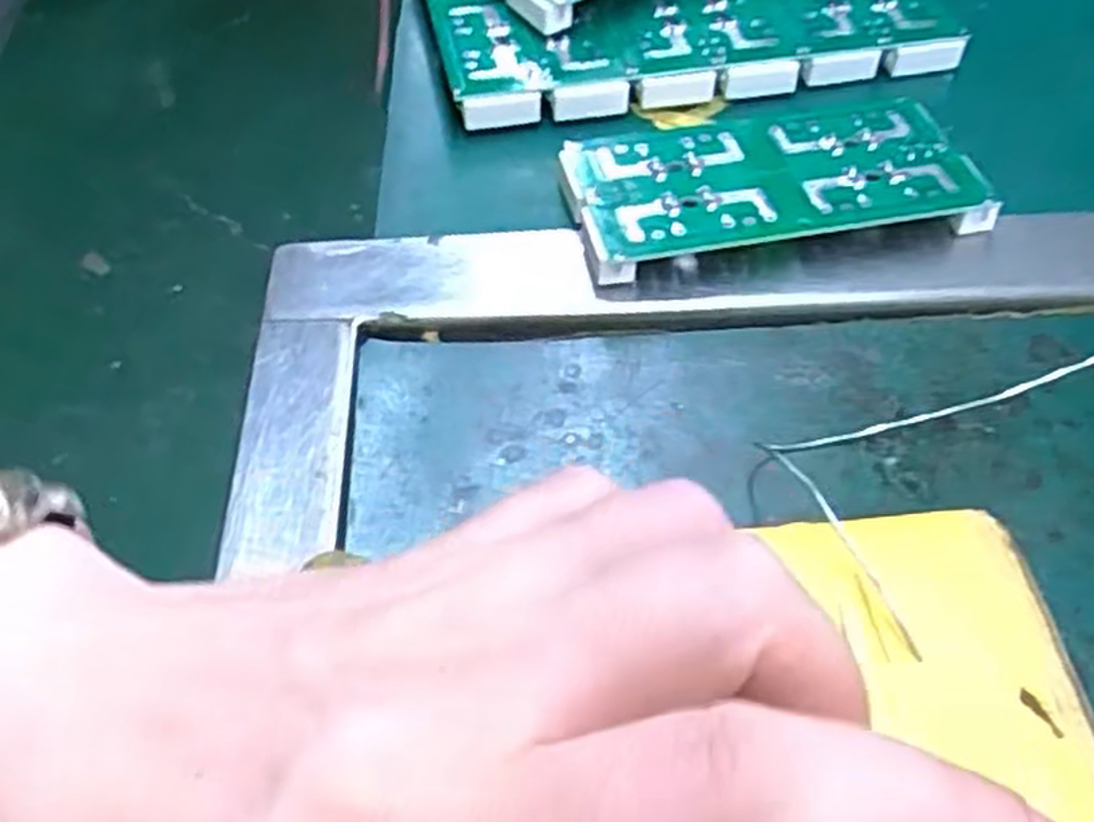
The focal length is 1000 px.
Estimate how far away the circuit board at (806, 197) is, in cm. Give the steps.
Opposite edges: (571, 217), (970, 158)
Real span ~ 10.8 cm
Span in pixels = sqrt((970 - 571)**2 + (217 - 158)**2) = 403 px
Distance from the camera = focal length * real span / span in pixels = 1000 * 10.8 / 403 = 26.8 cm
